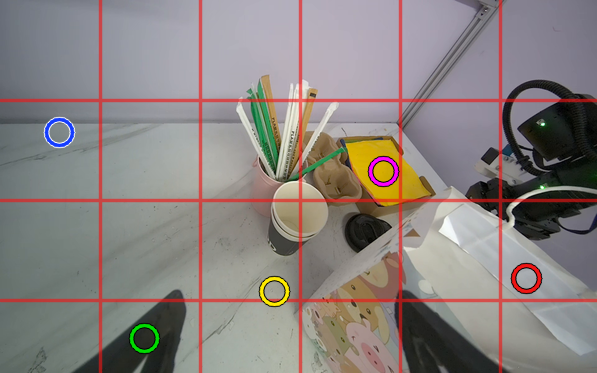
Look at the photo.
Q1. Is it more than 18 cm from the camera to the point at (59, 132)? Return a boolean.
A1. True

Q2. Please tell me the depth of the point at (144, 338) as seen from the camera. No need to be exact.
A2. Around 7 cm.

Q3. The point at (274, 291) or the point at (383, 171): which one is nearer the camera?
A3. The point at (274, 291) is closer to the camera.

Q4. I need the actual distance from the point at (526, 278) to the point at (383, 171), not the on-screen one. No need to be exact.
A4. They're about 37 cm apart.

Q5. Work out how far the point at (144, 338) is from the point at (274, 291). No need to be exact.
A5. It's about 32 cm.

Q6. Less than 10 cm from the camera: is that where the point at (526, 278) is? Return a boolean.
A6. False

